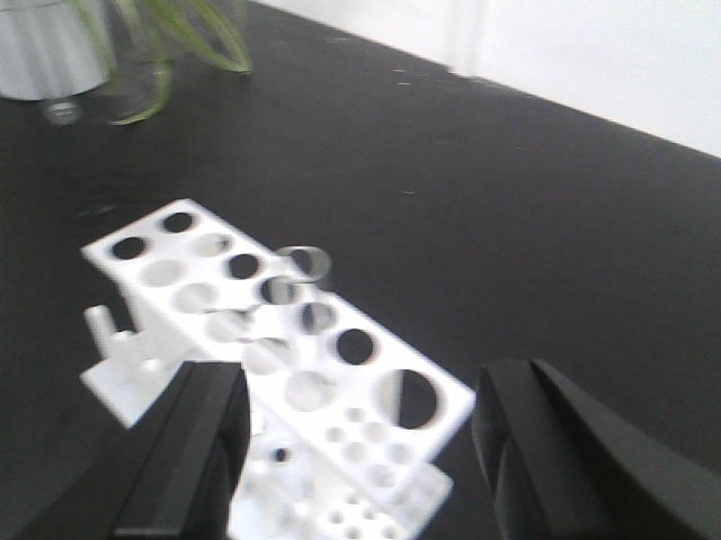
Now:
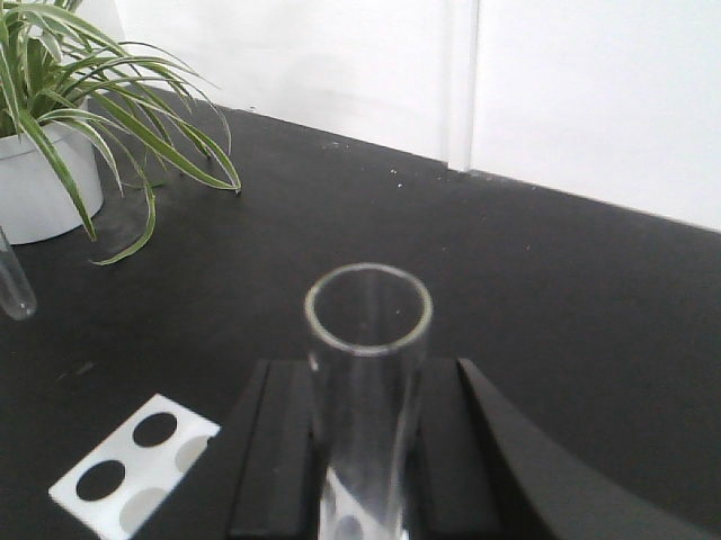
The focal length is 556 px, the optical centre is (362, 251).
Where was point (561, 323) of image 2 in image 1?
[539, 211]
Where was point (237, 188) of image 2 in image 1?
[247, 70]
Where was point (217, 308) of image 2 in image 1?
[224, 171]
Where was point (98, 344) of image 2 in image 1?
[112, 189]
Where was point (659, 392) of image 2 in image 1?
[616, 270]
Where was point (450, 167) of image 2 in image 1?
[452, 71]
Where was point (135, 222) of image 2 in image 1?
[147, 91]
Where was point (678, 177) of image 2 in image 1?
[667, 94]
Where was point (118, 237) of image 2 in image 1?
[132, 103]
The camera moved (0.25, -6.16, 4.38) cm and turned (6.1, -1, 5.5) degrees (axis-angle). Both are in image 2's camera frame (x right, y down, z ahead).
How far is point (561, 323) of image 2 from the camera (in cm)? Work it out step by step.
In image 1: (539, 211)
Lens distortion: small
Corrected for the turn = (539, 211) rotated by (-6.1, 1, -5.5) degrees = (547, 253)
Shift in y = 253 - 323 = -70 px
Pixels from centre = 253 - 251 = 2 px
Depth = (focal length · move down - pixels from centre · move ahead) / shift = (556 · (-6.16) - 2 · 4.38) / (-70) = (-3424.96 - 8.76) / (-70) = -3433.72 / (-70) = 49.1 cm
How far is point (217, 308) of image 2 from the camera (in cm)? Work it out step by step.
In image 1: (224, 171)
Lens distortion: small
Corrected for the turn = (224, 171) rotated by (-6.1, 1, -5.5) degrees = (231, 244)
Shift in y = 244 - 308 = -64 px
Pixels from centre = 244 - 251 = -7 px
Depth = (focal length · move down - pixels from centre · move ahead) / shift = (556 · (-6.16) - (-7) · 4.38) / (-64) = (-3424.96 - (-30.66)) / (-64) = -3394.3 / (-64) = 53.0 cm
